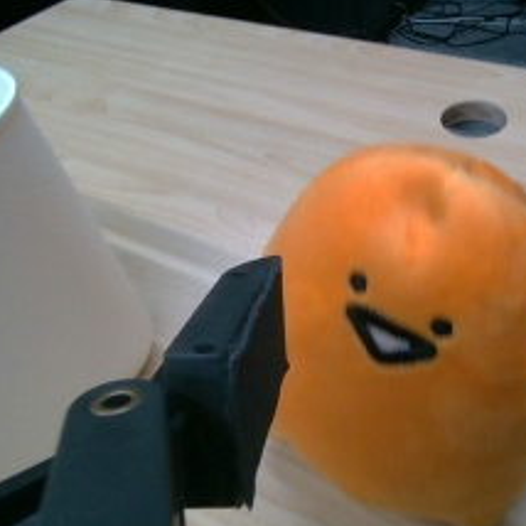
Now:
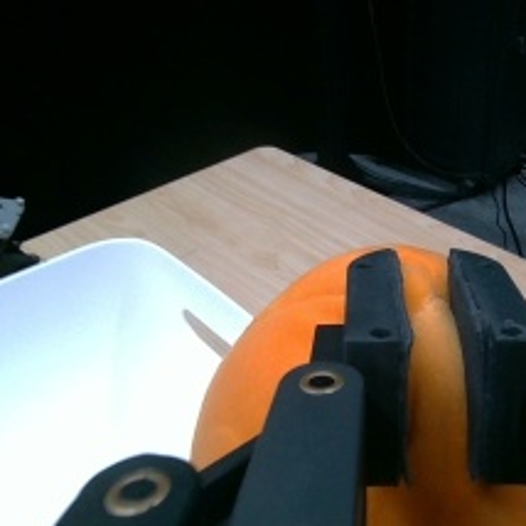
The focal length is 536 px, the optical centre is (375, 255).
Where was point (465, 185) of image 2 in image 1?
hidden
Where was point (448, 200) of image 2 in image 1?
hidden
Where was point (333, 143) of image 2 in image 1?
hidden
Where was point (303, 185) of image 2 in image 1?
[127, 26]
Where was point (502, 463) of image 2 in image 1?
on the gripper
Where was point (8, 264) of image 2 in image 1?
out of view
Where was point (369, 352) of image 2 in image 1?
on the gripper
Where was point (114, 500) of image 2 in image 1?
on the gripper
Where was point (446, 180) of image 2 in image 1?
hidden
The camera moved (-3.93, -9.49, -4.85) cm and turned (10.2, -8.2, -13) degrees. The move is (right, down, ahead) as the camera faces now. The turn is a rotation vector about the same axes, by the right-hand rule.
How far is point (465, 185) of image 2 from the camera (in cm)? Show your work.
In image 1: hidden, so can't triangulate
Estimated depth ≈ 186.4 cm
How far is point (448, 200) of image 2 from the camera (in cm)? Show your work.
In image 1: hidden, so can't triangulate
Estimated depth ≈ 188.6 cm
